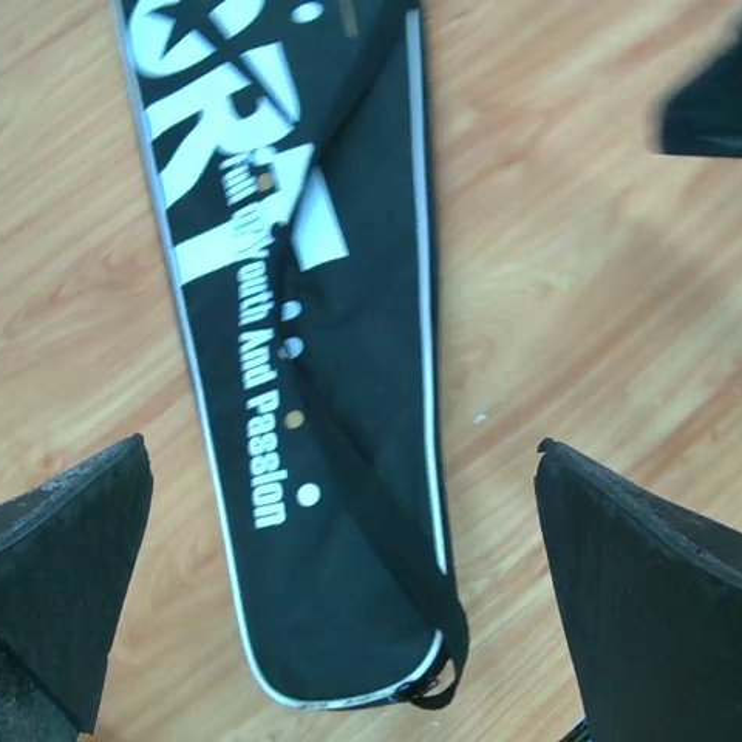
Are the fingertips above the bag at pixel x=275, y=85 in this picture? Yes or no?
No.
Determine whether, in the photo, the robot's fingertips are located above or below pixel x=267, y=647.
Above.
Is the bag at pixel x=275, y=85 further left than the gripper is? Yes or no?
yes
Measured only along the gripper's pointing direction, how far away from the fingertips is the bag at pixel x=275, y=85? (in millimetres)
325 millimetres forward.
